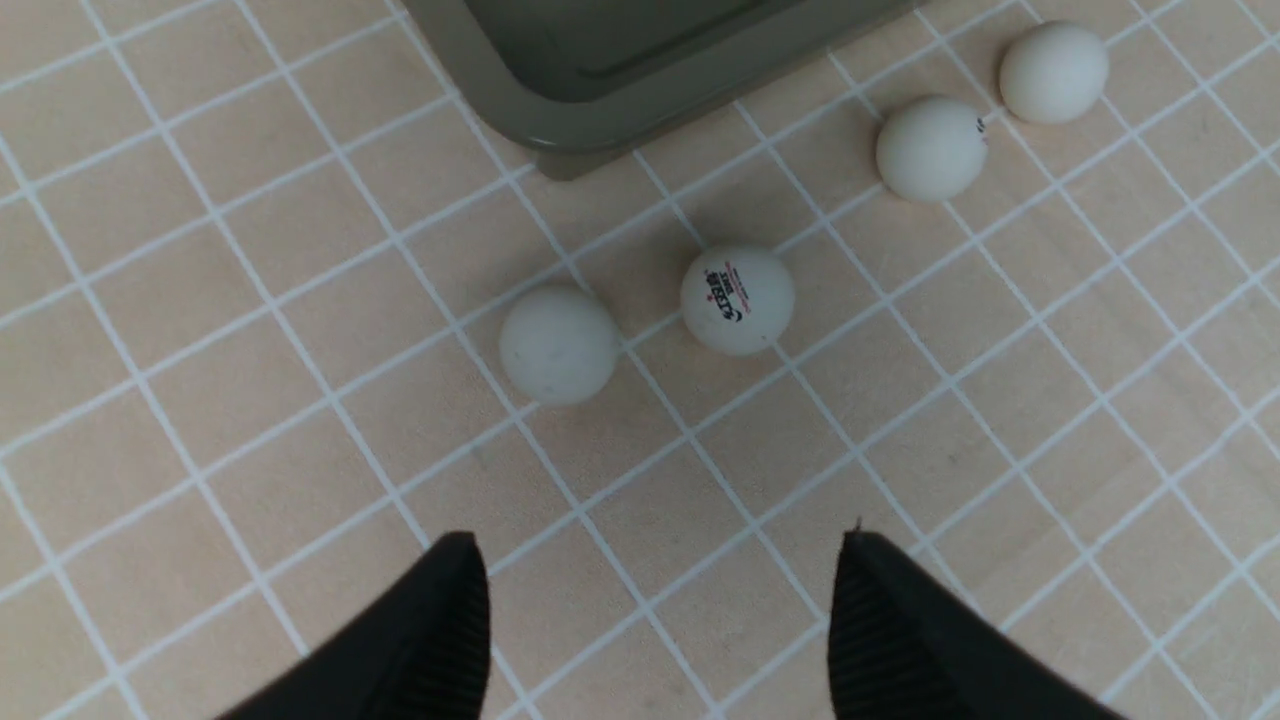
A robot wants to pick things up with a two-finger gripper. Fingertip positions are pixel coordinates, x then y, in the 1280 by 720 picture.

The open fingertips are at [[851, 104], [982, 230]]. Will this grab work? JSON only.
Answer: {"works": true}

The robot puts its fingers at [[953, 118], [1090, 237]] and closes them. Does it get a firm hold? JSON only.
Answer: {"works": false, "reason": "slips"}

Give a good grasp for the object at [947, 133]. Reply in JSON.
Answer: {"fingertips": [[856, 119], [974, 217]]}

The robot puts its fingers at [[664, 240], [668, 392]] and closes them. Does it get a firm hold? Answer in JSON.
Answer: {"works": false, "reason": "slips"}

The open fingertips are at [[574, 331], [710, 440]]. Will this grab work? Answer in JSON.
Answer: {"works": false, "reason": "misses"}

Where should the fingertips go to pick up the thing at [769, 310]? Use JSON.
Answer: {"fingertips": [[657, 266], [795, 361]]}

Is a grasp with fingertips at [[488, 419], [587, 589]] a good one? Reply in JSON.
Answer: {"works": false, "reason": "misses"}

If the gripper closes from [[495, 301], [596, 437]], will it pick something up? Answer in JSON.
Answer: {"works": true}

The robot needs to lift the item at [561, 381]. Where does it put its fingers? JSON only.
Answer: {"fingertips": [[468, 342], [642, 377]]}

